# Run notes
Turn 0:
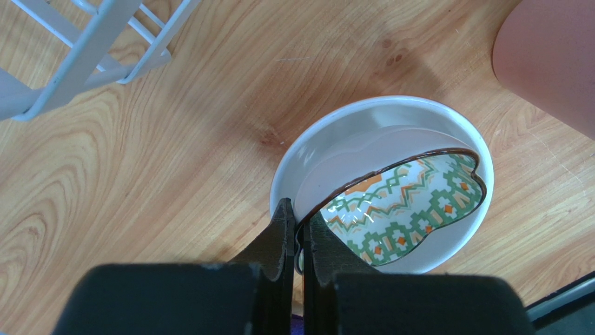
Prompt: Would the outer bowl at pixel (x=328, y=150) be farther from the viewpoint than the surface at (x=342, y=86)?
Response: no

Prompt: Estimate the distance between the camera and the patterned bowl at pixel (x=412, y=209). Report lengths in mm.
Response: 177

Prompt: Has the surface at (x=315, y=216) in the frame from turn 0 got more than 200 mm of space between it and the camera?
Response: no

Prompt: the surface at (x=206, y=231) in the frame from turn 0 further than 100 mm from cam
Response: yes

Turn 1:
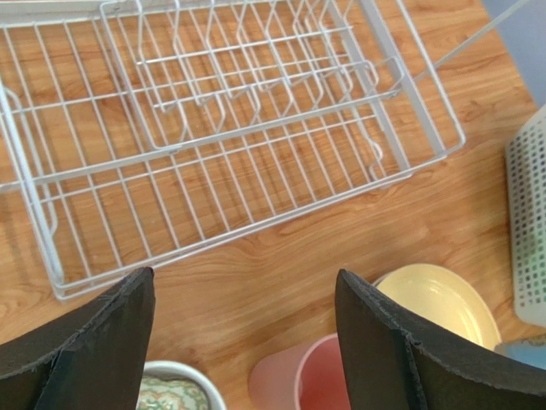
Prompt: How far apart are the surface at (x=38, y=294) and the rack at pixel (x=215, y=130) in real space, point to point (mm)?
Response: 246

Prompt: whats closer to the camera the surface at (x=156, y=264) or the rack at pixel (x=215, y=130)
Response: surface at (x=156, y=264)

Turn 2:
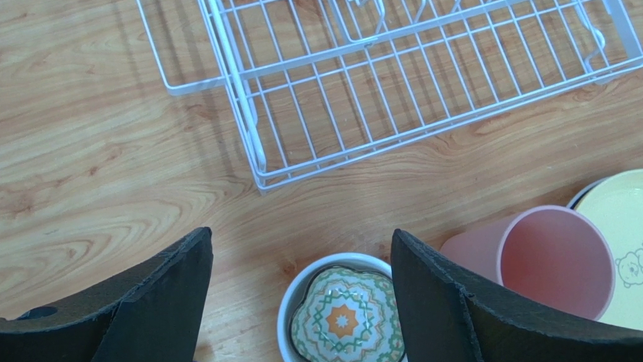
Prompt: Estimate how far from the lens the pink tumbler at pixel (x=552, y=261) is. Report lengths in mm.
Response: 320

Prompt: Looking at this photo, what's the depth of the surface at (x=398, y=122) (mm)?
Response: 419

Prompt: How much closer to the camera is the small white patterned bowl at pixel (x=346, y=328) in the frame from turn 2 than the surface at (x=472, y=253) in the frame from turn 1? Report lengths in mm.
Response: 248

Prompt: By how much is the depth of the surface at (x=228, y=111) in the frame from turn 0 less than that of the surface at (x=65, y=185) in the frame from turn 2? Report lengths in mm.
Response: 170

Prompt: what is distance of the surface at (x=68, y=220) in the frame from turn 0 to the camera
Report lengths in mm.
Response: 227

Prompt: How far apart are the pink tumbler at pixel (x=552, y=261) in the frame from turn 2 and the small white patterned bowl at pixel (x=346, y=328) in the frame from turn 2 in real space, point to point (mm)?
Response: 178

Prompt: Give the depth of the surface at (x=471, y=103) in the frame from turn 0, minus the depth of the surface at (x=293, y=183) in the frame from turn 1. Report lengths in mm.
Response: -329

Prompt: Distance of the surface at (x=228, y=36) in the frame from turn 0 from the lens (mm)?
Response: 171

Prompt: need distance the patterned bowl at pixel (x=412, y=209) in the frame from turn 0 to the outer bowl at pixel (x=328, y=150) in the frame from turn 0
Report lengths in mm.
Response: 74

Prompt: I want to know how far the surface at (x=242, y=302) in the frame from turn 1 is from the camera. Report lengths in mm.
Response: 453

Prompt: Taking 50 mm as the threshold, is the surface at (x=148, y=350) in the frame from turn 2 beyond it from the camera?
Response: yes

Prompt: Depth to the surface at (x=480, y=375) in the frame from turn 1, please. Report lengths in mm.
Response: 67

